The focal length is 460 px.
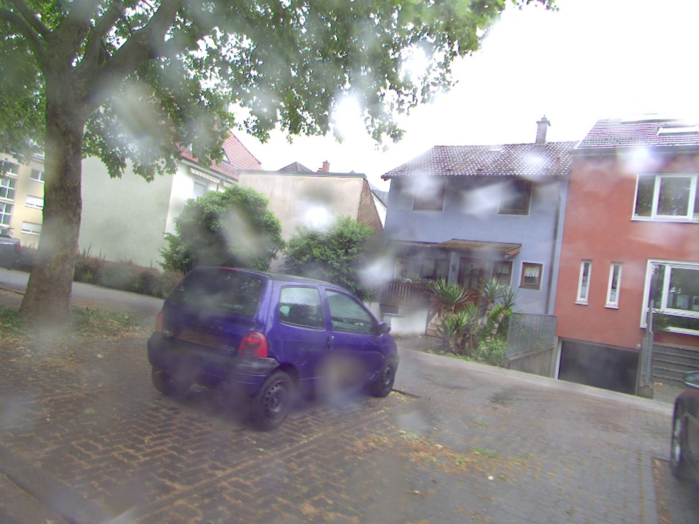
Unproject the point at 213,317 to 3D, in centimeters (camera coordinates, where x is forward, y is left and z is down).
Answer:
(444, 128, 50)

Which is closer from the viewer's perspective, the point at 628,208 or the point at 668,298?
the point at 668,298

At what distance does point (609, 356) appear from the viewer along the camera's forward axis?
48.7ft

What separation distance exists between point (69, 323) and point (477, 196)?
1401 cm

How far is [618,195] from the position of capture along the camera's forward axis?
15.0 metres

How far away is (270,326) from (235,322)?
1.12 feet

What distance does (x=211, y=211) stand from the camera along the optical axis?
17388mm

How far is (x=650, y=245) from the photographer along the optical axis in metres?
14.3

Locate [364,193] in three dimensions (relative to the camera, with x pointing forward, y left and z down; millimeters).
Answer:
(21357, -701, -3009)

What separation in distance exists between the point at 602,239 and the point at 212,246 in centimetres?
1505

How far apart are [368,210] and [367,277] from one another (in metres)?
5.34

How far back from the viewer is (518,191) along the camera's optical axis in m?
19.5

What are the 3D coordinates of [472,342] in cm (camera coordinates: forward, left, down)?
(1163, -312, 196)

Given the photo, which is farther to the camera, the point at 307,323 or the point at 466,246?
the point at 466,246

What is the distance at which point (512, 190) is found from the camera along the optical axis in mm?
19626

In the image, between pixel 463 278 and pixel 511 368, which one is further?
pixel 463 278

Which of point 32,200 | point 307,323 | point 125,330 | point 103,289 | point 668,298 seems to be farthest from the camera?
point 32,200

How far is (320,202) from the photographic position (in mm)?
21948

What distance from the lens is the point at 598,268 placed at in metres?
15.1

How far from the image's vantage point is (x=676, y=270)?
13.8 meters

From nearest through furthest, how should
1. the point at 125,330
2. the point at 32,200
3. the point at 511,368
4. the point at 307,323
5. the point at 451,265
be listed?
the point at 307,323 → the point at 125,330 → the point at 511,368 → the point at 451,265 → the point at 32,200

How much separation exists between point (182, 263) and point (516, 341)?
16.4 m

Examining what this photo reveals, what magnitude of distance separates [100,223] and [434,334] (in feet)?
74.2
